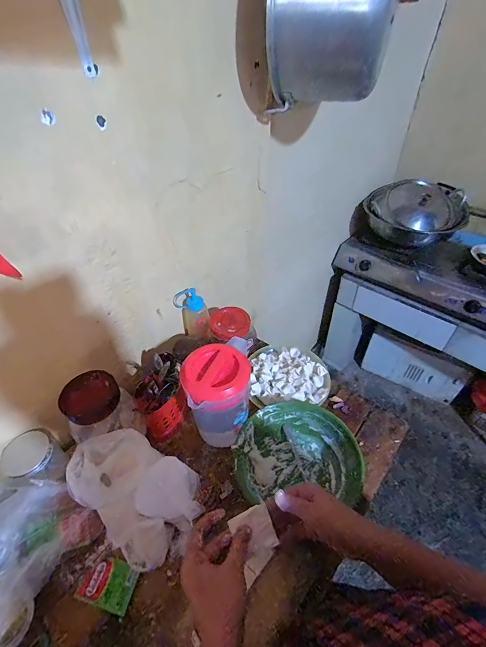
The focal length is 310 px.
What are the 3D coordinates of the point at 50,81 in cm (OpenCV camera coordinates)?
(-26.5, -33.4, 43.1)

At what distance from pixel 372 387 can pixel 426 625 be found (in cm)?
166.7

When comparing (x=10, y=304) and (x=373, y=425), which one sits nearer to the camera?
(x=10, y=304)

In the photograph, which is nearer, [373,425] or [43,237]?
[43,237]

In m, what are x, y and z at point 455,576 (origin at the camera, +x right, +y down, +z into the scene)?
(0.374, 0.446, 0.550)

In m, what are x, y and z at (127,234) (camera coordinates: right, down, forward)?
(-0.227, -0.174, 0.611)

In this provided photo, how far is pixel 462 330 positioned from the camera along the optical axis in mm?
1225

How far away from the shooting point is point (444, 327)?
127.1cm

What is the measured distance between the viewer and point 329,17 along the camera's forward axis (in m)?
0.520

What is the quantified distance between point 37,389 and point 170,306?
0.335m

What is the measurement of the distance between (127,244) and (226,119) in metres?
0.343

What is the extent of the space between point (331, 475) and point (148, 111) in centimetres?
77.1

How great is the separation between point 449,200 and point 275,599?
4.877 ft

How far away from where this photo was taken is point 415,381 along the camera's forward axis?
5.473ft

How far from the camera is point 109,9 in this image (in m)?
0.433

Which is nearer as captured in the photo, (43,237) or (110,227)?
(43,237)

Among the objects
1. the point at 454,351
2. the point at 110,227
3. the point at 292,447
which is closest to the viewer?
the point at 110,227

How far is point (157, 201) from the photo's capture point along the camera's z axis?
0.620 metres

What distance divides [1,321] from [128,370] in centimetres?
30.2

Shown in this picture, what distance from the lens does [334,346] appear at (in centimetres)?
185.4

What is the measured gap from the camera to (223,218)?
827mm

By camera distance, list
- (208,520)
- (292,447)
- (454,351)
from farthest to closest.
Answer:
(454,351) → (292,447) → (208,520)

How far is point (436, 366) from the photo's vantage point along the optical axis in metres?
1.522
